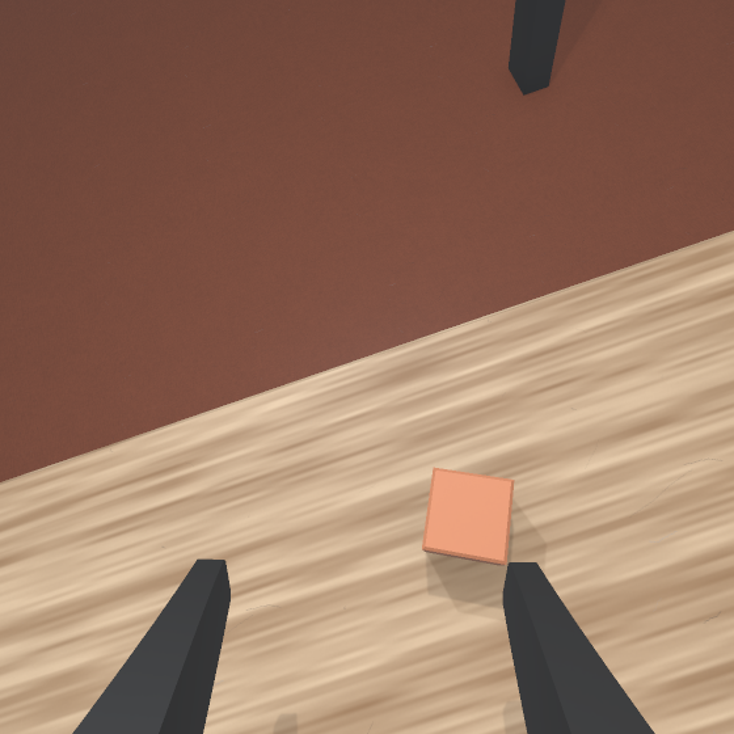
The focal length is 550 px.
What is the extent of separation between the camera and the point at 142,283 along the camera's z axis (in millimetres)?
1275

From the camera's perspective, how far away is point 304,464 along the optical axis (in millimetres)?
214

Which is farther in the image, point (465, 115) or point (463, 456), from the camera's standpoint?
point (465, 115)

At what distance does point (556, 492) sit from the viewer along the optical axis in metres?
0.197

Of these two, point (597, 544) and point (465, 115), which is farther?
point (465, 115)

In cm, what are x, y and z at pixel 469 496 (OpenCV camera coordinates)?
(3.3, 4.1, 17.5)

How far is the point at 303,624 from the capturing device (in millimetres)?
194

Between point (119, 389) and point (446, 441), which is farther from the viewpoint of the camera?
point (119, 389)

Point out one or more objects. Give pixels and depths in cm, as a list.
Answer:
- block (468, 517): 17.3 cm

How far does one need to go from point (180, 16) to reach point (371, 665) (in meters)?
1.856

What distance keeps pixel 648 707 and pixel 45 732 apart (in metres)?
0.203

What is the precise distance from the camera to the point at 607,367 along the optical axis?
21.0 cm

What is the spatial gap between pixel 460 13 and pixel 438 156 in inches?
17.92

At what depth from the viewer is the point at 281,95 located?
1.417 metres

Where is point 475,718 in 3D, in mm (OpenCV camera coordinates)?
(35, 113, 177)

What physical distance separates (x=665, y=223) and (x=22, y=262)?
57.89 inches

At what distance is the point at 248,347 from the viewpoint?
1177 millimetres

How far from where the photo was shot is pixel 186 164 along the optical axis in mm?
1382
